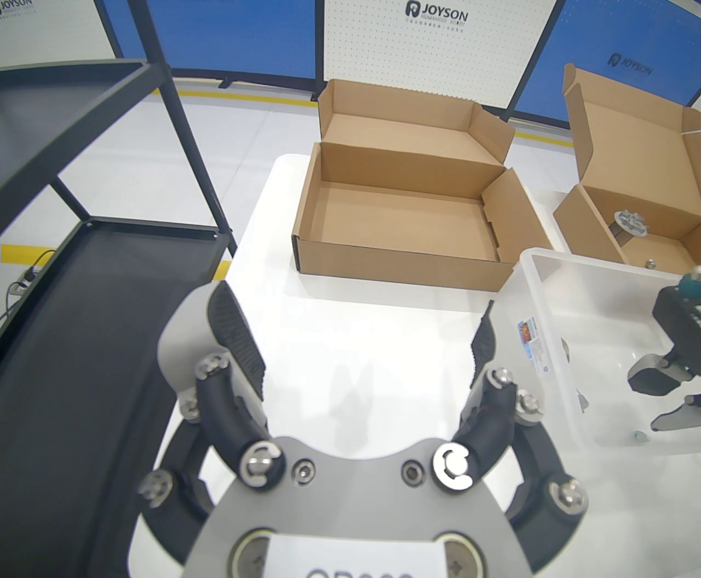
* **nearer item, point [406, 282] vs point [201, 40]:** Point [406, 282]
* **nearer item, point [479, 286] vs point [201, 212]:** Point [479, 286]
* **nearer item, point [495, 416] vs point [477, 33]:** Point [495, 416]
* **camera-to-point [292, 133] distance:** 1531 millimeters
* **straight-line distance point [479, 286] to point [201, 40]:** 2209 millimeters
